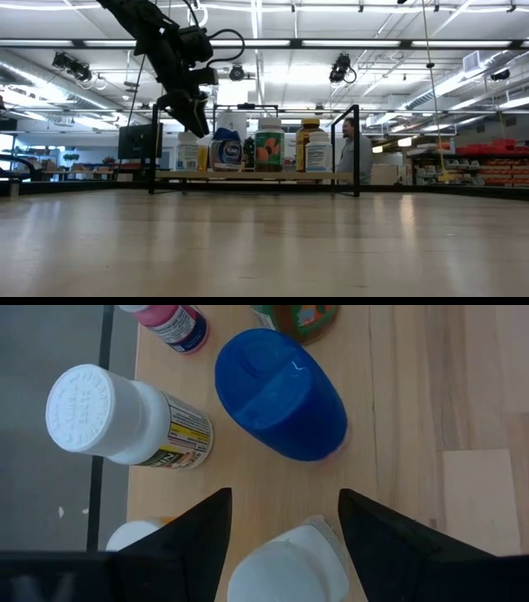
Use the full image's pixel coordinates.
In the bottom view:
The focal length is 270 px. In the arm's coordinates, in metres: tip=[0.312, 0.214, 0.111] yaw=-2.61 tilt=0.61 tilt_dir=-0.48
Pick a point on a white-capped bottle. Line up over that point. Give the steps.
White-capped bottle: pixel (285, 571)
Spot straight below the gripper: (321, 501)
Offset right in the image ≈ -0.001 m
Offset up in the image ≈ -0.025 m
Image right, in the arm's axes = (cos(yaw), sin(yaw)) = (cos(-2.61), sin(-2.61)) = (-0.862, -0.507)
Image up, in the arm's axes = (-sin(yaw), cos(yaw)) = (0.507, -0.862)
Move = offset right · image right + offset up · image up = -0.001 · (-0.862, -0.507) + (-0.025) · (0.507, -0.862) = (-0.012, 0.022) m
New position = tip + move = (0.312, 0.214) + (-0.012, 0.022) = (0.300, 0.236) m
Length of the move = √((-0.012)² + 0.022²) = 0.025 m
Lined up before the move (within 0.02 m)? 0.025 ≥ 0.02, so no
